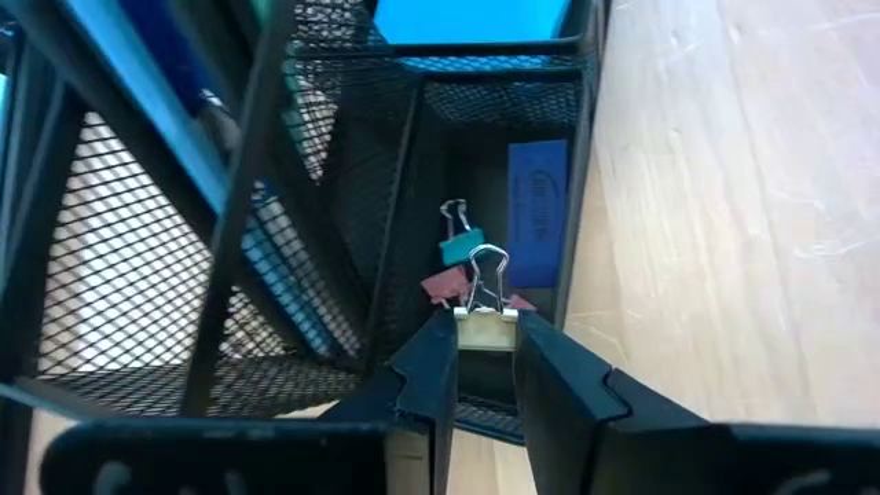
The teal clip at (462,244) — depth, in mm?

167

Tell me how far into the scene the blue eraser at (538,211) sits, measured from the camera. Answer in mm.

159

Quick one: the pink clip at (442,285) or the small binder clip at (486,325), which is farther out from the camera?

pink clip

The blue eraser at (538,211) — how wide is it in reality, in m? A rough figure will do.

0.02

